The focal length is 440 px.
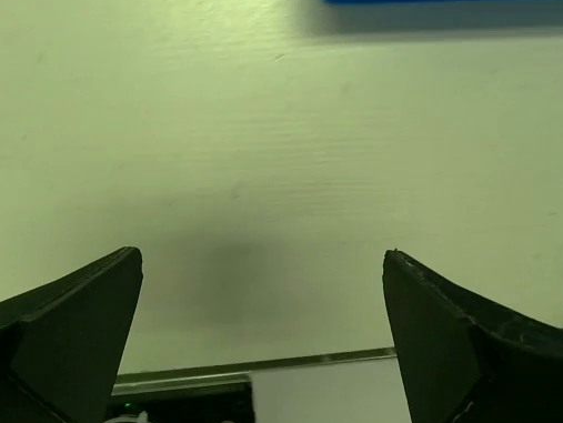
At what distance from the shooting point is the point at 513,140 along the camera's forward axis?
12.31 inches

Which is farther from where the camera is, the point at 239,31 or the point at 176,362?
the point at 176,362

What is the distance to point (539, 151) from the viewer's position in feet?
1.039

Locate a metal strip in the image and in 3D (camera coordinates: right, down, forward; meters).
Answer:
(261, 362), at (-0.016, 0.120, 0.347)

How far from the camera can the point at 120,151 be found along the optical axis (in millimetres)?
293

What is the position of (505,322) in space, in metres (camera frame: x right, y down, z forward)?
(0.044, 0.022, 0.085)

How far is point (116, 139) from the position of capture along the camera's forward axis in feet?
0.952

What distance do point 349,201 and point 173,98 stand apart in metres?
0.141

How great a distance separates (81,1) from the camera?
0.266 m

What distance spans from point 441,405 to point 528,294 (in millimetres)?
300

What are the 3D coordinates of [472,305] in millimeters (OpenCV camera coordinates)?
(41, 20, 94)

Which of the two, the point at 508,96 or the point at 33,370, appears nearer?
the point at 33,370

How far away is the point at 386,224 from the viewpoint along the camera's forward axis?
0.323 m

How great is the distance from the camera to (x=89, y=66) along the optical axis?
0.276m

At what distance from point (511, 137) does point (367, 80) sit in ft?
0.375

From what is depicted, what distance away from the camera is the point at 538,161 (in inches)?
12.56

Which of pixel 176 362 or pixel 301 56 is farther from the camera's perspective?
pixel 176 362

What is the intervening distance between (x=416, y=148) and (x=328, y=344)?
0.544 feet
